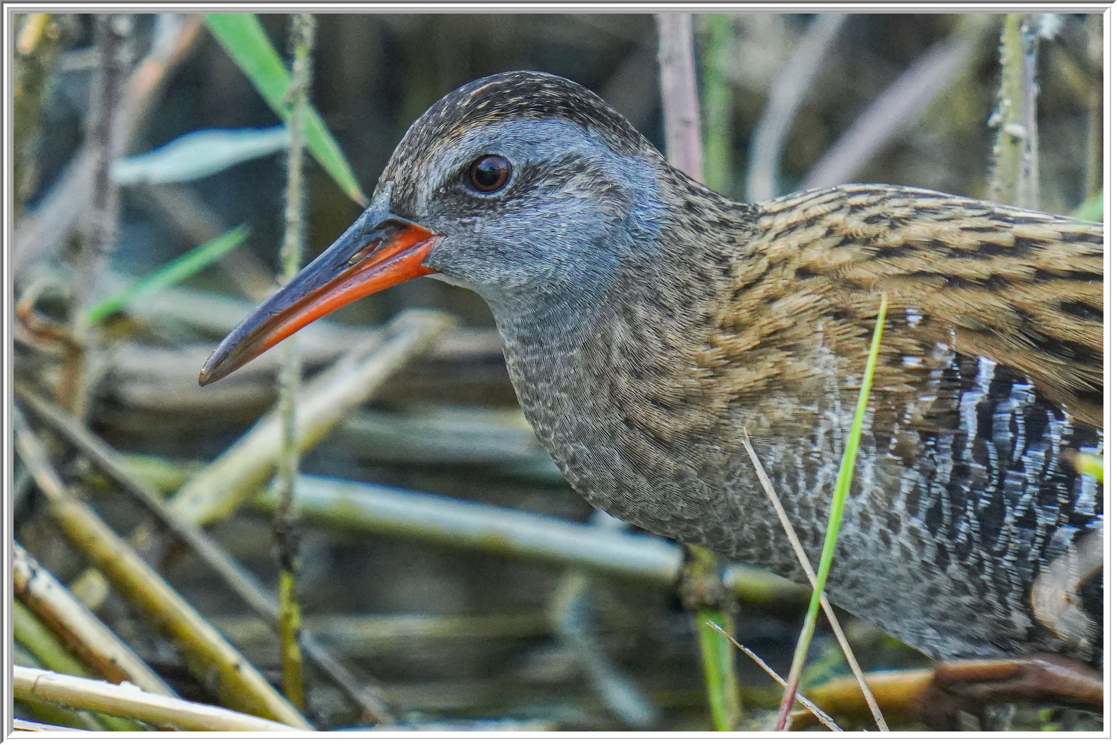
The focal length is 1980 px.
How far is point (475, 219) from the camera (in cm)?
26.9
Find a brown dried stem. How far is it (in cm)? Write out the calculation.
Pixel: (289, 365)
Endpoints: (289, 695), (301, 14)
Size in the image = √((301 - 289)² + (695 - 14)²) = 681 px
Physical size ≈ 10.8 cm
Distance = focal length · physical size / size in the image = 1980 · 10.8 / 681 = 31.4 cm
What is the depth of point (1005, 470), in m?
0.26
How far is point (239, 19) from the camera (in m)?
0.28
